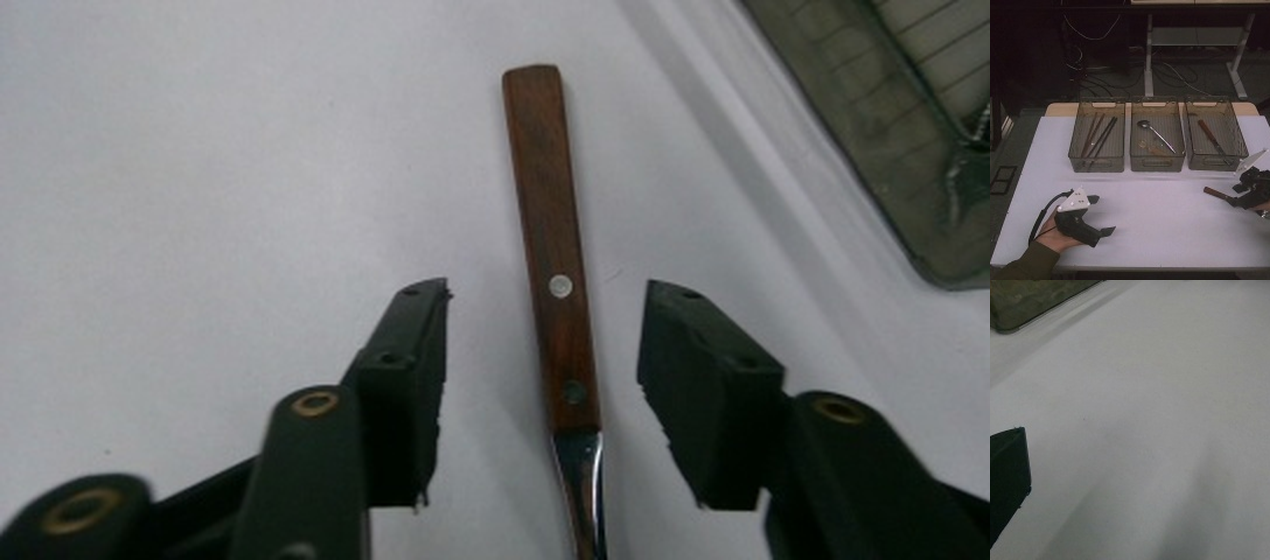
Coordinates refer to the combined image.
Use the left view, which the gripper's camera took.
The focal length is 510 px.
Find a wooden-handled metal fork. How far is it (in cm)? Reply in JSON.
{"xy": [551, 250], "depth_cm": 13.4}
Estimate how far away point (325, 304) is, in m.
0.14
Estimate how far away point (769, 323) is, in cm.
13.7
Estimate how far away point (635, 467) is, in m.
0.13
